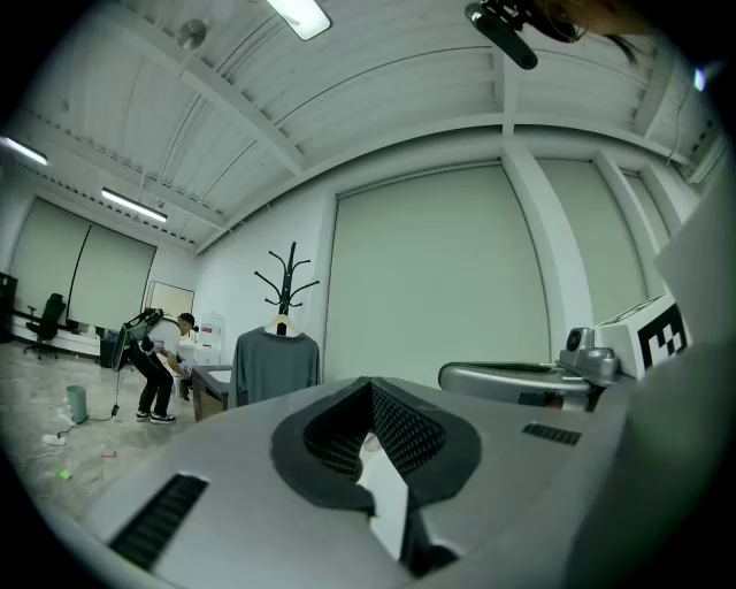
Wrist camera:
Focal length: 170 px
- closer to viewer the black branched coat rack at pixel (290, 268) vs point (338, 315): the black branched coat rack at pixel (290, 268)
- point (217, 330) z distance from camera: 179 cm
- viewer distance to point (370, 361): 121 cm
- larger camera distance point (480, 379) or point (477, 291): point (477, 291)
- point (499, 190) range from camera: 107 cm
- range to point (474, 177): 118 cm
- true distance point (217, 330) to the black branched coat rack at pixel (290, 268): 172 cm
